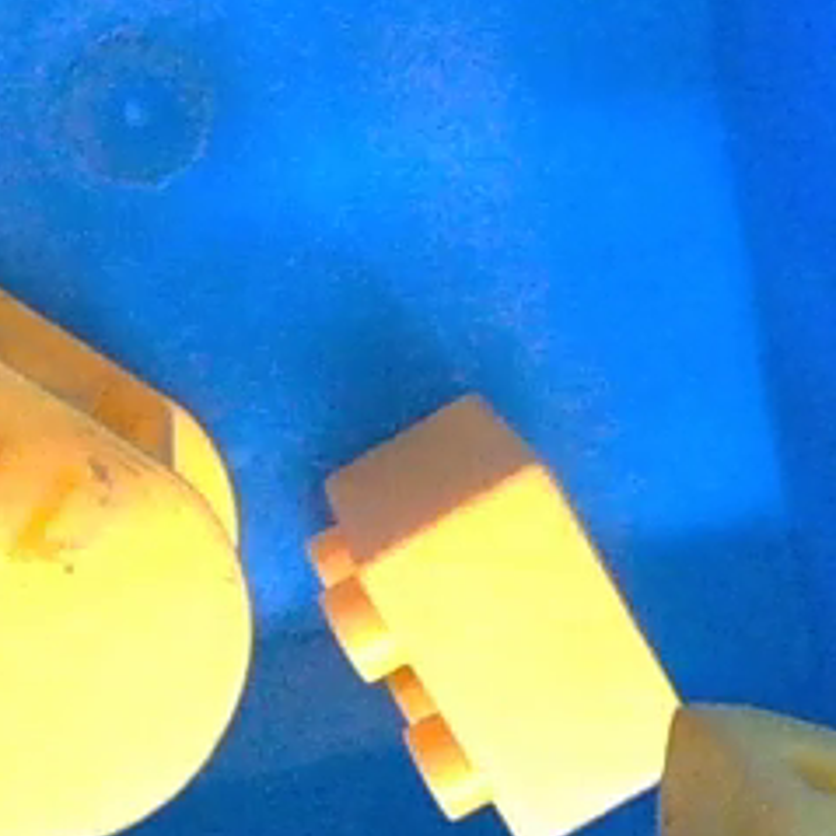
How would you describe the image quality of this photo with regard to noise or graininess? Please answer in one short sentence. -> The photo appears noticeably grainy, particularly across the blue surface.
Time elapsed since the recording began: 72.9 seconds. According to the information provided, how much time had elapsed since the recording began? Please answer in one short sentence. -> The elapsed time was 72.9 seconds.
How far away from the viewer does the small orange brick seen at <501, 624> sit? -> around 12.4 centimeters
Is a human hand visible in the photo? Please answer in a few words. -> No, none is visible.
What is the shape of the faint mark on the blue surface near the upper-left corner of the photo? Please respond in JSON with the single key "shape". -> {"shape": "circle"}
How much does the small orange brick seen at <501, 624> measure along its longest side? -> around 4.2 centimeters
